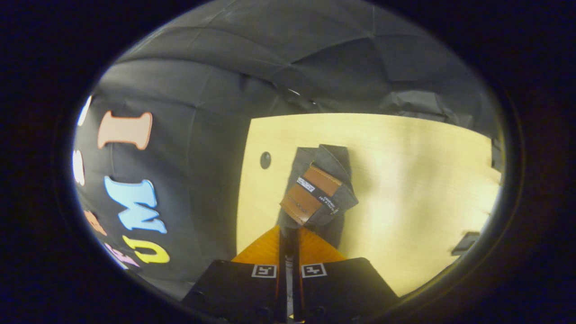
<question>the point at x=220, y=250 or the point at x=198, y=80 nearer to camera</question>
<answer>point at x=198, y=80</answer>
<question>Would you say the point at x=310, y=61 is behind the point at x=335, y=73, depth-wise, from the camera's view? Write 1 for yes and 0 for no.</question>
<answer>0</answer>
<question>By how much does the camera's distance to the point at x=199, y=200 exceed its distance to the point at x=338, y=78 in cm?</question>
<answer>7.5</answer>
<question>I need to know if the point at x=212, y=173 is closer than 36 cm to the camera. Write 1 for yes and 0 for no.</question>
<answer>0</answer>
